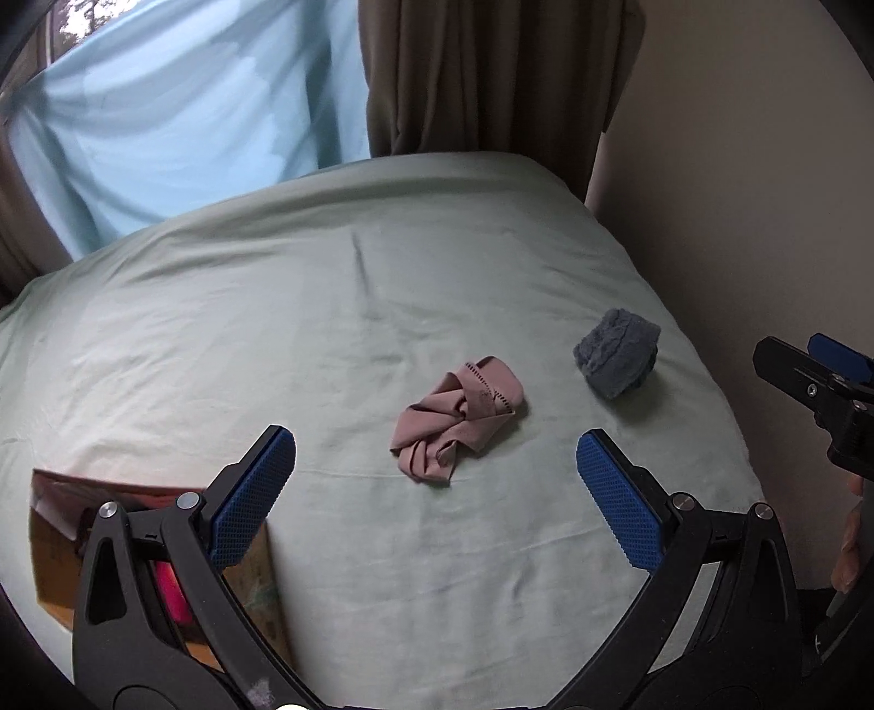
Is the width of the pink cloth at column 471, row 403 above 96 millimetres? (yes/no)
no
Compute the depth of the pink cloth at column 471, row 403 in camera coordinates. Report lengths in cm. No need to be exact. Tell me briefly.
The camera is separated from the pink cloth at column 471, row 403 by 27 centimetres.
